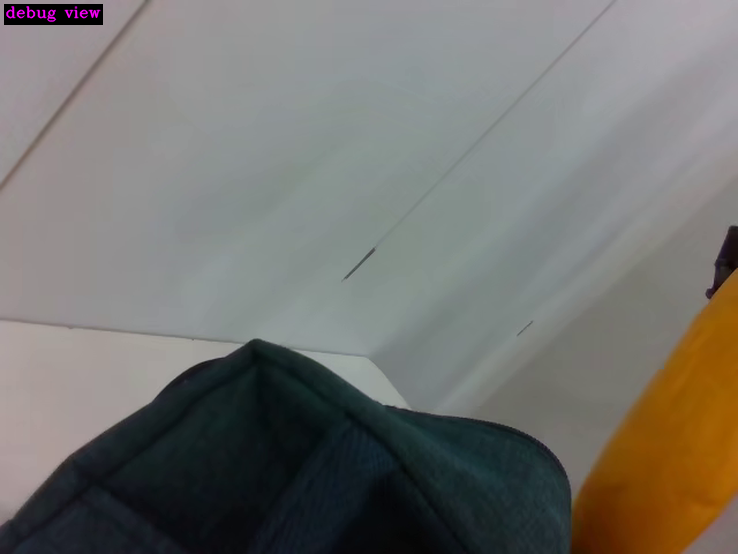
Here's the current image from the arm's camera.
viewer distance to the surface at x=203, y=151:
44 cm
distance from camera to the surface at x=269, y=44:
41 cm
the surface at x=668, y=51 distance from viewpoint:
78 cm
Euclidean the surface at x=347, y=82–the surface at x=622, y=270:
125 cm
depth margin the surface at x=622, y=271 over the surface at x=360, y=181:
100 cm
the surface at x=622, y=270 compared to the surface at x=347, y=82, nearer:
the surface at x=347, y=82
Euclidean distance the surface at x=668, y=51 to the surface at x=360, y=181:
43 cm
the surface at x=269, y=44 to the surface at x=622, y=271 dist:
135 cm
